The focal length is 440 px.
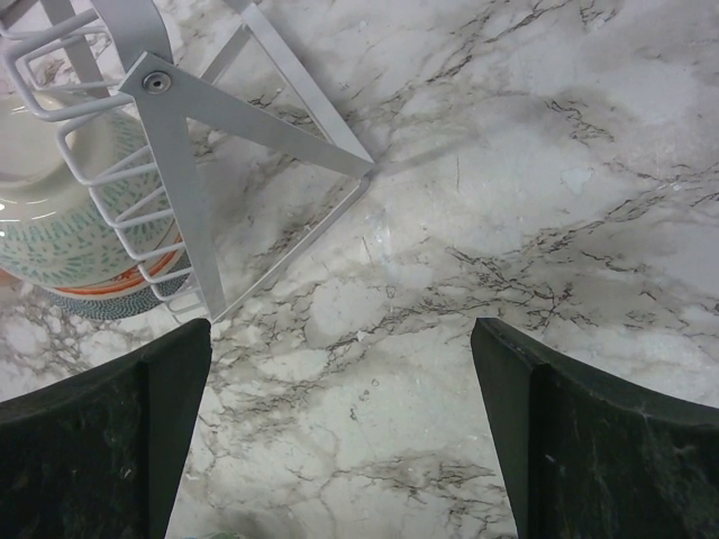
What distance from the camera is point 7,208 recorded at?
207mm

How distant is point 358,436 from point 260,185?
214 mm

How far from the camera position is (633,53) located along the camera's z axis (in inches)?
8.87

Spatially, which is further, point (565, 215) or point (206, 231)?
point (565, 215)

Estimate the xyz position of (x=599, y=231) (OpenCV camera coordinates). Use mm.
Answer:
(133, -22, 245)

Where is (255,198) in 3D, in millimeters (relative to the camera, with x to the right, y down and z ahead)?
(-86, -60, 360)

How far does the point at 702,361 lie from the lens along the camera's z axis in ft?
0.757

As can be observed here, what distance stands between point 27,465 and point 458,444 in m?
0.282

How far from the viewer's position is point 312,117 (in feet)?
1.029

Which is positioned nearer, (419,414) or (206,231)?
(206,231)

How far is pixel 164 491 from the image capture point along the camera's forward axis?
0.367ft

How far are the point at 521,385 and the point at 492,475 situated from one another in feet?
0.738

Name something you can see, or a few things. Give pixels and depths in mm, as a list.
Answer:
- dish rack (174, 135): 149 mm

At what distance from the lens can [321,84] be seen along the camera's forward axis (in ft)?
1.034

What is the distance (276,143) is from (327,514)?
1.053ft

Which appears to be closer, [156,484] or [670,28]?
[156,484]

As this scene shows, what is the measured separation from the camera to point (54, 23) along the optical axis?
0.243m

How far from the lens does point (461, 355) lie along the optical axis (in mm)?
295
